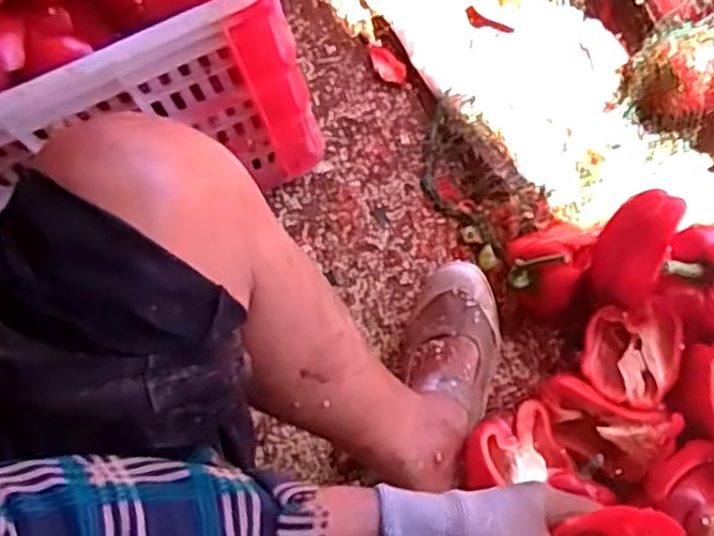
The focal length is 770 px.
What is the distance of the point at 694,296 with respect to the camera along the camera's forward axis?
0.627m

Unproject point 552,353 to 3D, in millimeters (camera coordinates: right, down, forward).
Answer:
(196, 86, 745)

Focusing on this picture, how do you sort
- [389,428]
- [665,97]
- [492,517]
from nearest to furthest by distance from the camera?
[492,517] → [389,428] → [665,97]

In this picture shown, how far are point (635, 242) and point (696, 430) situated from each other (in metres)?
0.176

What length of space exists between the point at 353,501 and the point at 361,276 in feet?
1.344

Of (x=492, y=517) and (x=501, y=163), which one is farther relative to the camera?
(x=501, y=163)

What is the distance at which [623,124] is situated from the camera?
0.779 meters

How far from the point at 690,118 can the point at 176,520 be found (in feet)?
2.051

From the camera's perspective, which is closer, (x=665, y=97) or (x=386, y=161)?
(x=665, y=97)

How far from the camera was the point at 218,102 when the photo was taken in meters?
0.666

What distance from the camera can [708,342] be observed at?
0.653 metres

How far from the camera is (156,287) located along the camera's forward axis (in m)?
0.391

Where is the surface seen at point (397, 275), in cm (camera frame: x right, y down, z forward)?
(4.4, 0.8, 79.3)

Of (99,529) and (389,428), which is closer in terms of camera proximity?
(99,529)

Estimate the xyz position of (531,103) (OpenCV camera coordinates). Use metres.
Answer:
(0.188, -0.177, 0.807)

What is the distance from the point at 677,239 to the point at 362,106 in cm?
37.5

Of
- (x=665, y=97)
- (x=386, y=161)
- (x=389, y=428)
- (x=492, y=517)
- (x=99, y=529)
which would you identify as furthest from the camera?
(x=386, y=161)

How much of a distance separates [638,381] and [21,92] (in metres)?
0.534

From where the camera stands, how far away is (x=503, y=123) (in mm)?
803

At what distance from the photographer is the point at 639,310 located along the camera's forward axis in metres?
0.673

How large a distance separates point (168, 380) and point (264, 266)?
8.4cm

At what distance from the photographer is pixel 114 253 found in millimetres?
384

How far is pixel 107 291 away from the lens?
38.6cm
